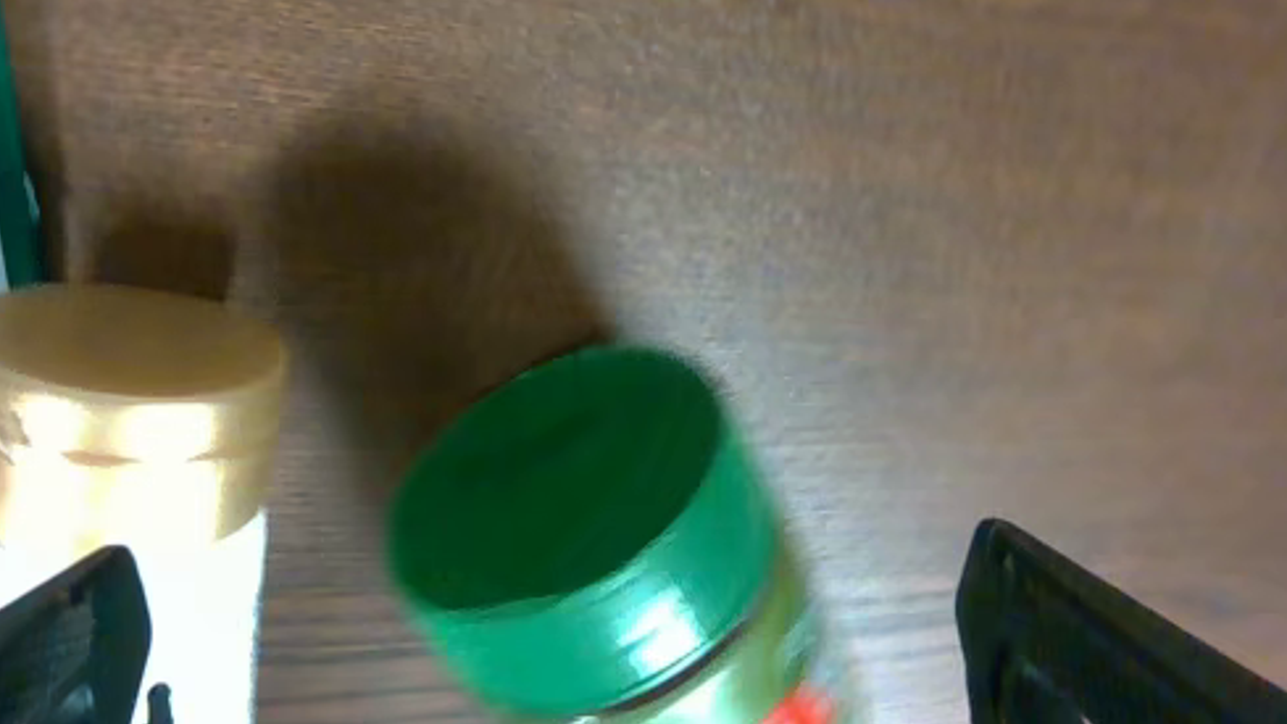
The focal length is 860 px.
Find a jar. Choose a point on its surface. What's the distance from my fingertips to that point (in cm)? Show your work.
Where the fingertips would meet: pixel (525, 591), depth ≈ 9.5 cm
Jar: pixel (598, 575), depth ≈ 12.3 cm
Ahead = object depth - fingertip depth = 12.3 - 9.5 = 2.8 cm
Right of the fingertips ≈ 1.0 cm
Down from the fingertips ≈ 0.8 cm
Straight-line distance = √(ahead² + right² + down²) = √(2.8² + 1.0² + 0.8²) = 3.1 cm
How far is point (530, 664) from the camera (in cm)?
12.8
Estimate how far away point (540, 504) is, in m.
0.141
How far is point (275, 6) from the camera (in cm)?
14.7
